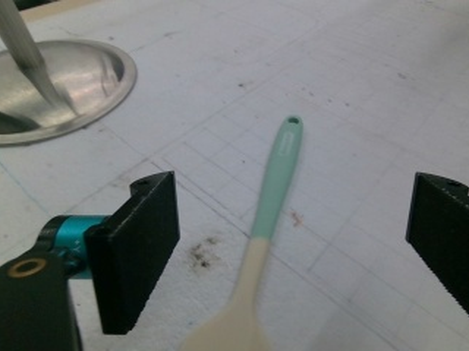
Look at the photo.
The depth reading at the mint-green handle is 8.7 in.
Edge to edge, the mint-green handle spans 0.7 in.
